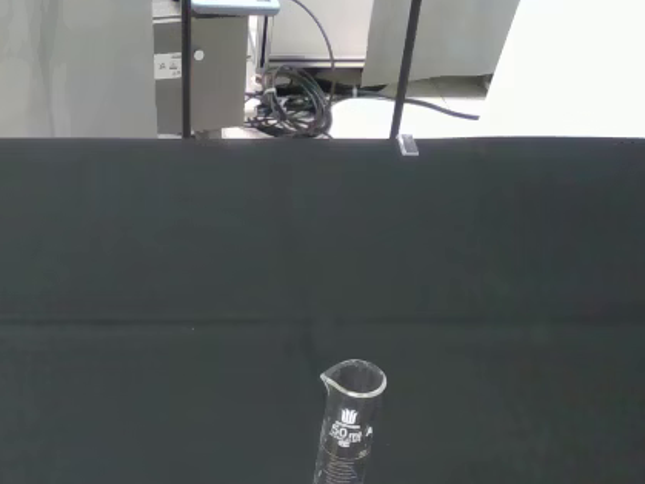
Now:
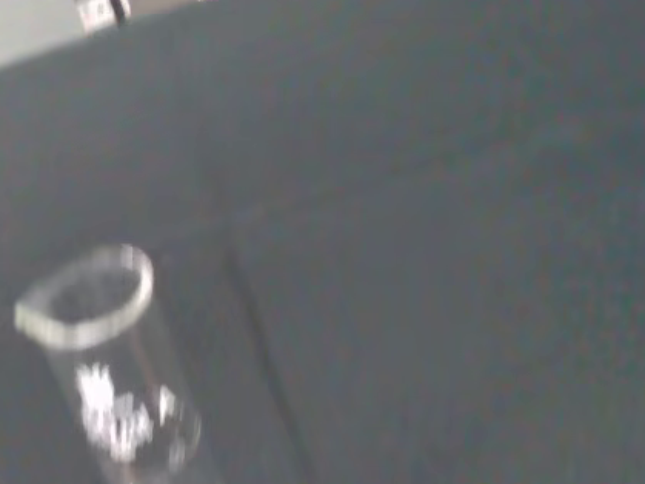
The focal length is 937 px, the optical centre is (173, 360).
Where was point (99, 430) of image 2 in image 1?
[338, 433]
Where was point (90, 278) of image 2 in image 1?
[355, 366]
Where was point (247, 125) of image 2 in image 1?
[326, 247]
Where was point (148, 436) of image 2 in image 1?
[358, 441]
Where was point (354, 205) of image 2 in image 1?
[394, 328]
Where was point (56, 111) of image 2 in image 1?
[185, 188]
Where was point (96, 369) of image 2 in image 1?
[353, 407]
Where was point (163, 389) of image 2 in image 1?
[371, 423]
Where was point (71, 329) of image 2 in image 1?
[345, 386]
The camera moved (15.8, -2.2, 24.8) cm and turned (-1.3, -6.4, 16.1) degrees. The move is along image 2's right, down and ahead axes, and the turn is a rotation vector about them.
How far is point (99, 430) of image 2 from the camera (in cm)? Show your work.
Same point in image 1: (338, 433)
Lens distortion: small
Corrected for the turn = (338, 433) rotated by (1.3, 6.4, -16.1) degrees = (458, 349)
Disparity in x = 458 - 99 = 359 px
Pixels from centre = 458 - 173 = 285 px
Depth = (focal length * move right - pixels from centre * move ahead) / disparity = (937 * 15.8 - 285 * 24.8) / 359 = (14804.6 - 7068) / 359 = 7736.6 / 359 = 21.6 cm
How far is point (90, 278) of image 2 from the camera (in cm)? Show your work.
Same point in image 1: (355, 366)
Lens distortion: small
Corrected for the turn = (355, 366) rotated by (1.3, 6.4, -16.1) degrees = (457, 278)
Disparity in x = 457 - 90 = 367 px
Pixels from centre = 457 - 173 = 284 px
Depth = (focal length * move right - pixels from centre * move ahead) / disparity = (937 * 15.8 - 284 * 24.8) / 367 = (14804.6 - 7043.2) / 367 = 7761.4 / 367 = 21.1 cm
